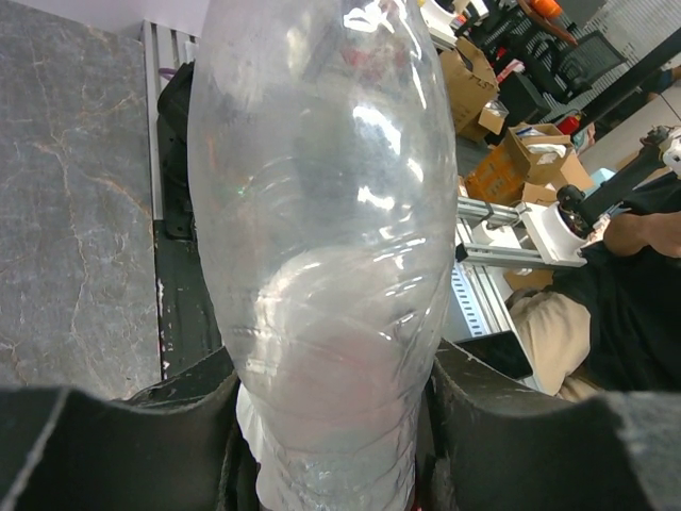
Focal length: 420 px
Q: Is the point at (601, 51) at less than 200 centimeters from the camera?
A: No
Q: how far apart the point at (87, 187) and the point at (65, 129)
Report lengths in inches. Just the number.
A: 3.4
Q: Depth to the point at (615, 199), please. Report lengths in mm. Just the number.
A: 832
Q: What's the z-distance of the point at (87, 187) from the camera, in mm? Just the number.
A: 458
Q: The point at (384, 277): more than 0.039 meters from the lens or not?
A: Yes
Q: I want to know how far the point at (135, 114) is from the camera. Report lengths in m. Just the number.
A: 0.546
